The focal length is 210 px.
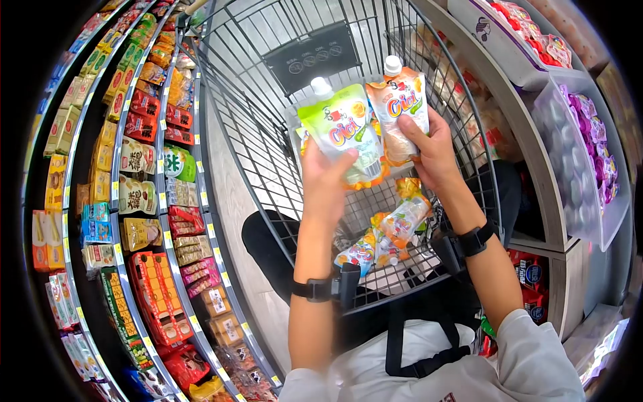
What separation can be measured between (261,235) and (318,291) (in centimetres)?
22.9

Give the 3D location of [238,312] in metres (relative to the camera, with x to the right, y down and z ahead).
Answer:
(-0.593, 0.616, 1.035)

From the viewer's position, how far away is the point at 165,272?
69.8 centimetres

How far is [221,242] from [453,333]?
127.3cm

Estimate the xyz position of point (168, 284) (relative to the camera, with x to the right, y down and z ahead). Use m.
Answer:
(-0.795, 0.349, 0.683)

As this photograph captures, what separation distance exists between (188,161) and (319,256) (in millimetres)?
1233

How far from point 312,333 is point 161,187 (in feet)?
3.50

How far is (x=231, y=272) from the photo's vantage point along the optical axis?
113.7 cm

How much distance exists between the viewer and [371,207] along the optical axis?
24.20 inches

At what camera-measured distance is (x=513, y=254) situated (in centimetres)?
46.5

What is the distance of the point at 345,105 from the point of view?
0.23 m

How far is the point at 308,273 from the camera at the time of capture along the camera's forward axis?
10.94 inches

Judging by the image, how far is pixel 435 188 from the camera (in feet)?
0.91

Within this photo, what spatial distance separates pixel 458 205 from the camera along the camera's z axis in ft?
0.85

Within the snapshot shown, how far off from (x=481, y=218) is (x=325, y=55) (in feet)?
1.70

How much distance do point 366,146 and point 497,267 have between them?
10.04 inches

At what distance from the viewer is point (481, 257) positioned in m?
0.25

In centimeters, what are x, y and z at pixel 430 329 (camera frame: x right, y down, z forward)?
(19.2, 24.4, 34.2)

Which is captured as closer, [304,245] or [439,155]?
[439,155]
